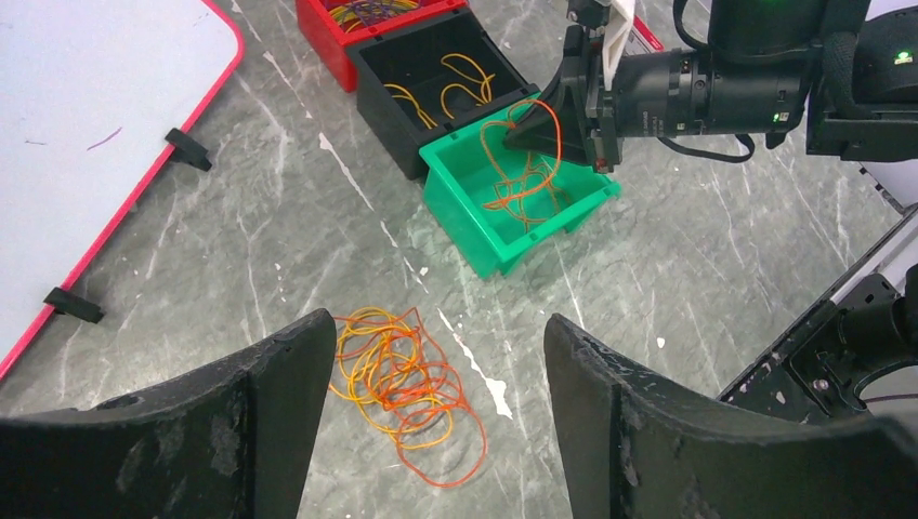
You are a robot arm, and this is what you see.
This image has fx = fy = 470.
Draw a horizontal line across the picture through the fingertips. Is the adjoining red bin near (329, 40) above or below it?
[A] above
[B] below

A

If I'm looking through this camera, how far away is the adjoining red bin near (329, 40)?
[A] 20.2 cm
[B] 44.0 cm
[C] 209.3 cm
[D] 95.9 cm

B

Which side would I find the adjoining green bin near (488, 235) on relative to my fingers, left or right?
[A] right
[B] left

A

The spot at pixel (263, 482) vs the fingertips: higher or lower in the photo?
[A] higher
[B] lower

B

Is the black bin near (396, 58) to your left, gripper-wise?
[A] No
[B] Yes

B

